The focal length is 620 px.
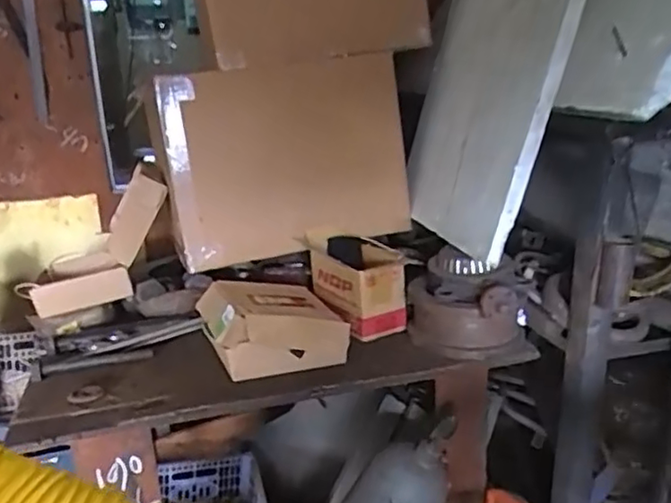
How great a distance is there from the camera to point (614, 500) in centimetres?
125.1

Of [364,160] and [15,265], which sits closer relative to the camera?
[364,160]

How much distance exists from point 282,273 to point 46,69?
3.122 ft

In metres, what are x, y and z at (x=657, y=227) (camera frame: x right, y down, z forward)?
(0.831, -0.062, 1.611)

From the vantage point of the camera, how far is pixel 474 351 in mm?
1150

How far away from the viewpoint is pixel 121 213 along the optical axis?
1.57 meters

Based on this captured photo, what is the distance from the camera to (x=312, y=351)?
1.06 m

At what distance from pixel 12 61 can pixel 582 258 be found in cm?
159.4

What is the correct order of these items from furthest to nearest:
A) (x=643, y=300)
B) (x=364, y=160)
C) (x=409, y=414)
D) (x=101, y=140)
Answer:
(x=101, y=140)
(x=364, y=160)
(x=409, y=414)
(x=643, y=300)

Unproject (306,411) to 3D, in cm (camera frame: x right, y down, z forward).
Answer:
(-8.2, 45.1, 174.8)

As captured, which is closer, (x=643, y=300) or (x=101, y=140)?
(x=643, y=300)

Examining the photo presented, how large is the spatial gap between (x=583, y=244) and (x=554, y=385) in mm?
496

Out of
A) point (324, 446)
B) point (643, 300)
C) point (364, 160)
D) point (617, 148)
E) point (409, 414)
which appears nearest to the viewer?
point (617, 148)

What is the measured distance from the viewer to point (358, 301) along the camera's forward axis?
4.111 ft

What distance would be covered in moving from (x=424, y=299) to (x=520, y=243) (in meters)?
0.50

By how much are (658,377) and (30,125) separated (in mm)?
1796

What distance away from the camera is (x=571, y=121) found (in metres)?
1.12

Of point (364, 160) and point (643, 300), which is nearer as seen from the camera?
point (643, 300)

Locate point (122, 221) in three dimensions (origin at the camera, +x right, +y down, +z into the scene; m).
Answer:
(-0.539, -0.077, 1.563)

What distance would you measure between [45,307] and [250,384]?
574 millimetres

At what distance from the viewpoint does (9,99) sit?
1.80 meters

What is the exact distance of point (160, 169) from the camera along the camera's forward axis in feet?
4.67

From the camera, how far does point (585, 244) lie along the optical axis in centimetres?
113.1
